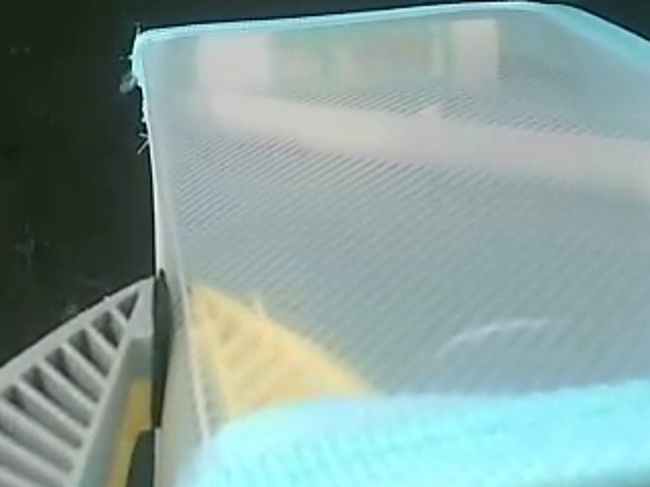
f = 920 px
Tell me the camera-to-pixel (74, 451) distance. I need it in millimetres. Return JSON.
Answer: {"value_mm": 96}
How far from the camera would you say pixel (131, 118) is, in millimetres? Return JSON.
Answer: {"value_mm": 368}
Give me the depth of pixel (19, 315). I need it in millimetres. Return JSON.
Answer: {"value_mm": 351}
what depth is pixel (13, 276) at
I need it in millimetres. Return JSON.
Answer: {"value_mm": 354}
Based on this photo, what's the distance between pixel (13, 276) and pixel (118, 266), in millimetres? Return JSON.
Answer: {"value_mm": 42}
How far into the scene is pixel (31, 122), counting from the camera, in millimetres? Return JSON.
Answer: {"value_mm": 368}
